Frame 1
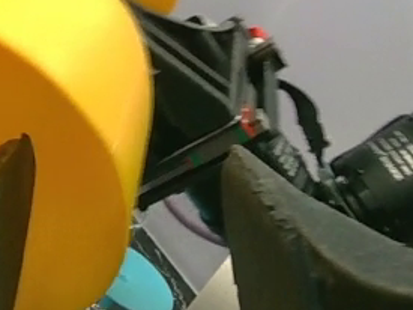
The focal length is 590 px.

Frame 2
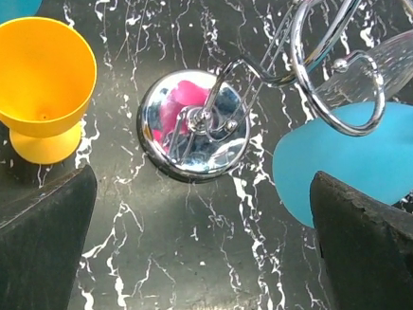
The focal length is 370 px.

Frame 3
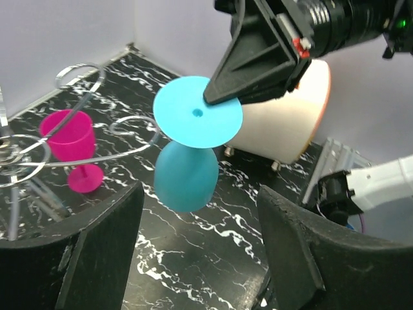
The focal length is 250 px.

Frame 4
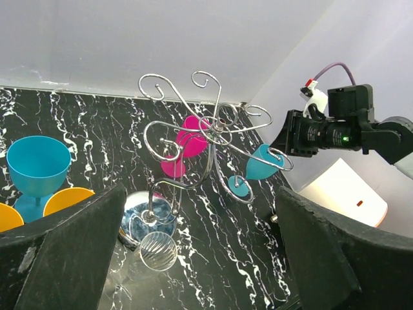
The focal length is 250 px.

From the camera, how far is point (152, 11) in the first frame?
Approx. 24.5 centimetres.
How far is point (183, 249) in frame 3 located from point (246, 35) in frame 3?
Approx. 40.4 centimetres.
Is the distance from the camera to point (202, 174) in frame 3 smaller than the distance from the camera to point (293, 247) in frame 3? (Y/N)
N.
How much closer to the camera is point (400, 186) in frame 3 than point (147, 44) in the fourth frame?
31.6 centimetres.
